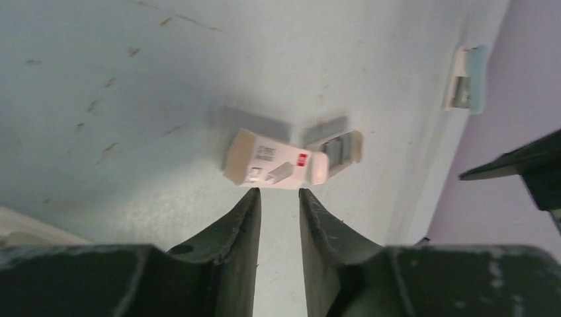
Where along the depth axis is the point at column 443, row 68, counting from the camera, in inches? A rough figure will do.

Its depth is about 16in.

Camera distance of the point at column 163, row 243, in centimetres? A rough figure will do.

Depth: 15cm.

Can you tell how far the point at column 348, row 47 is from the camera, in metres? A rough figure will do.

Estimated at 0.22m.

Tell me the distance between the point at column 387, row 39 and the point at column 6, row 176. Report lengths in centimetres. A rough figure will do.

Around 28cm, point to point.

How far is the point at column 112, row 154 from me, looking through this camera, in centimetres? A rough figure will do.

It's about 12cm away.

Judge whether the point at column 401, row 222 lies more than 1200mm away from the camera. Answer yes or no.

No.

